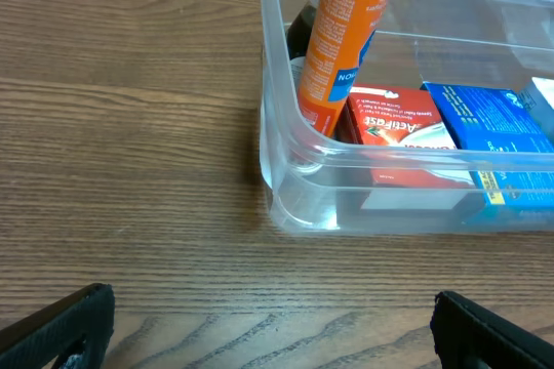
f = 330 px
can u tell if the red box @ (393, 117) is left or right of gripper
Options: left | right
right

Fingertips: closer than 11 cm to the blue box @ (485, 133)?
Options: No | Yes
No

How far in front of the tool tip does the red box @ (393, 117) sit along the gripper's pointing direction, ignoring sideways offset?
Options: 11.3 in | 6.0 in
6.0 in

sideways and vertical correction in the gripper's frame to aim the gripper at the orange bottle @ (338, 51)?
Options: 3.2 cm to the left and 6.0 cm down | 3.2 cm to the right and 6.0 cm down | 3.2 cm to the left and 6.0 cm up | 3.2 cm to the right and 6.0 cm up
3.2 cm to the right and 6.0 cm up

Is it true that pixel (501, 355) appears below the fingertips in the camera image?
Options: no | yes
yes

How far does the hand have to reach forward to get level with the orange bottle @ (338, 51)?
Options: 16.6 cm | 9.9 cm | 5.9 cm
9.9 cm

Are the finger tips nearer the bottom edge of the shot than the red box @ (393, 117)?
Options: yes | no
yes

